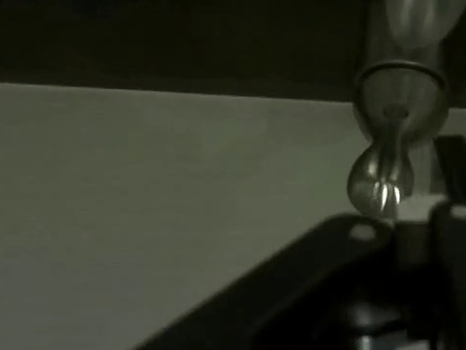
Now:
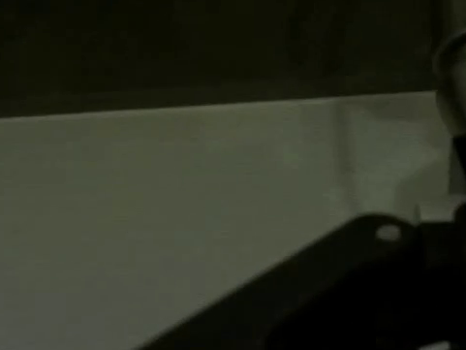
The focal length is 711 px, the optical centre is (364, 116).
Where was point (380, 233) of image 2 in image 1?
on the gripper
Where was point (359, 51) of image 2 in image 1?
[319, 68]
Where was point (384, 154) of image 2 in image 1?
[327, 143]
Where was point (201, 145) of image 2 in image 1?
[197, 122]
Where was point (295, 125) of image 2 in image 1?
[267, 115]
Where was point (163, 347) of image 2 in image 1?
on the gripper
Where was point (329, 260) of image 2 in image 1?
on the gripper
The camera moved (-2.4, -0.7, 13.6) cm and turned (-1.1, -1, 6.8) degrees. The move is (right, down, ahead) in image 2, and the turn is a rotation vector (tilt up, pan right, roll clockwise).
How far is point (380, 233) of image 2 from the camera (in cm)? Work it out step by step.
In image 1: it moves with the camera, so can't triangulate
Depth by eye ~ 11.9 cm
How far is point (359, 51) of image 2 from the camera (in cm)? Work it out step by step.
In image 1: (319, 68)
Lens distortion: small
With the camera's turn undone = (319, 68) rotated by (1.1, 1, -6.8) degrees = (325, 59)
Shift in x = 325 - 359 = -34 px
Pixels from centre = 325 - 364 = -39 px
Depth = (focal length * move right - pixels from centre * move ahead) / shift = (711 * (-2.4) - (-39) * 13.6) / (-34) = (-1706.4 - (-530.4)) / (-34) = -1176 / (-34) = 34.6 cm
